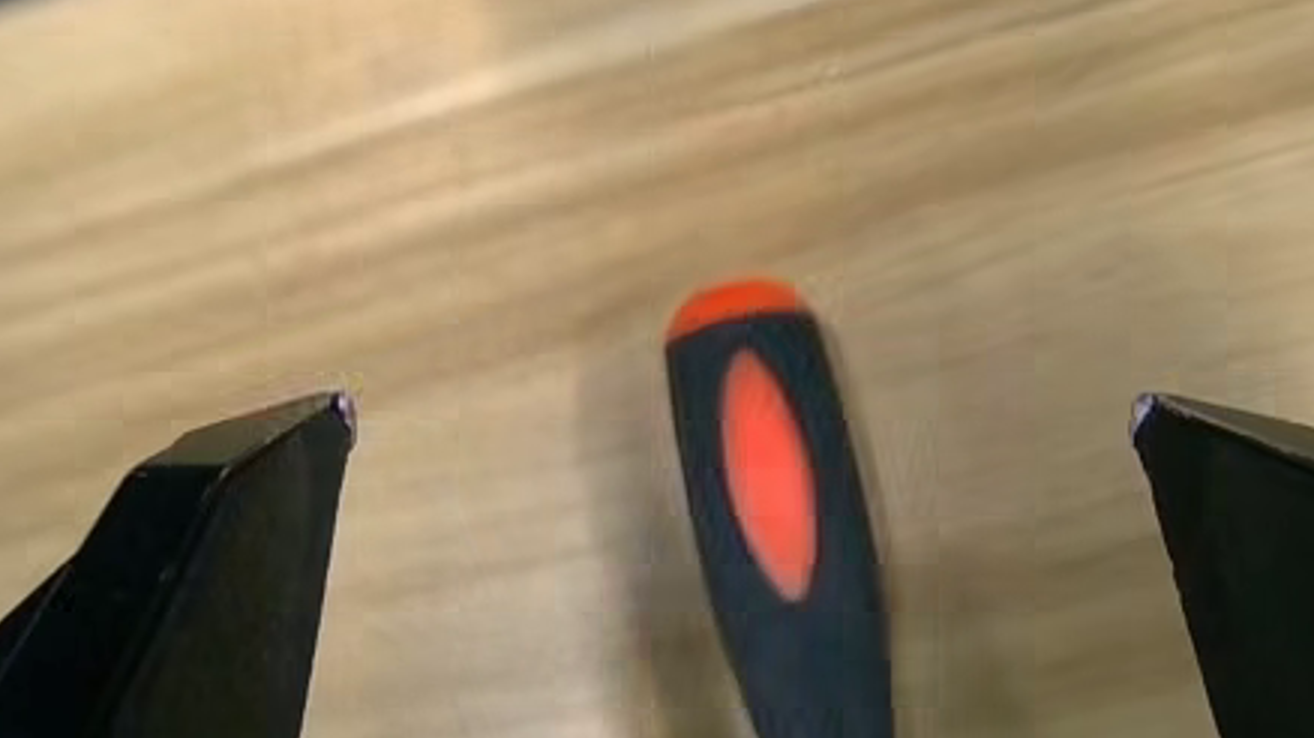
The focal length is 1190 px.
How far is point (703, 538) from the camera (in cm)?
16.7
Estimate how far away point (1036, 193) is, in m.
0.19
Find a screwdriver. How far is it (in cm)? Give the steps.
Position in the image: (790, 583)
Edge pixels: (746, 695), (890, 667)
Size in pixels = √((890 - 746)² + (695 - 667)²) = 147 px
True size ≈ 2.0 cm
Depth = focal length × true size / size in pixels = 1190 × 2.0 / 147 = 16.2 cm
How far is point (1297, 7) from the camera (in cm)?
18.7
